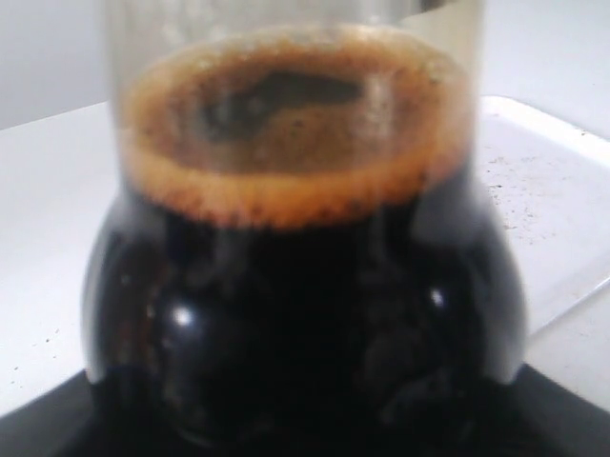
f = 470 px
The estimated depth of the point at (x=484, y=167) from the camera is 36 centimeters.
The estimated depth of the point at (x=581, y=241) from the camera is 29 centimeters.
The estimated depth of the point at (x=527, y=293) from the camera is 26 centimeters.
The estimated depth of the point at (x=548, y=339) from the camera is 24 centimeters.
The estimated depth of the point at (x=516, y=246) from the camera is 29 centimeters.
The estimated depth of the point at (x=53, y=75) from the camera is 46 centimeters.
